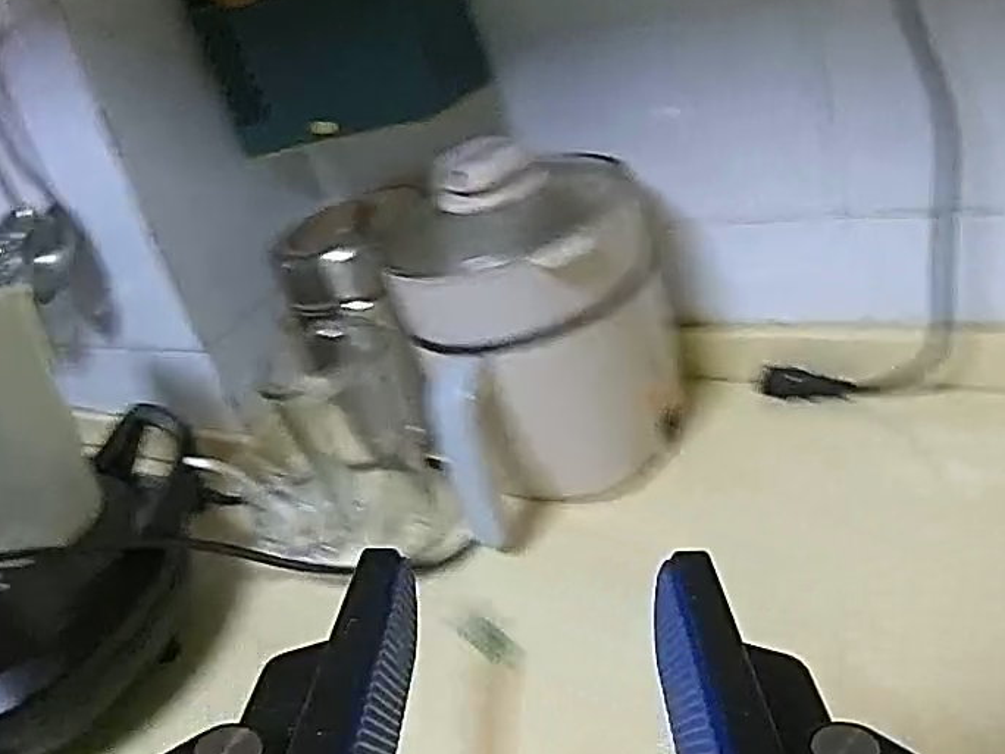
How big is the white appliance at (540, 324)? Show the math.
Physical size: about 23.8 cm
Edge pixels: (484, 137), (592, 496)
Apparent size = sqrt((592 - 484)^2 + (496 - 137)^2) = 375 px
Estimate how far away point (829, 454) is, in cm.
55.1
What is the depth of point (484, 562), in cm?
56.5
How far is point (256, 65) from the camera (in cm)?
63.3
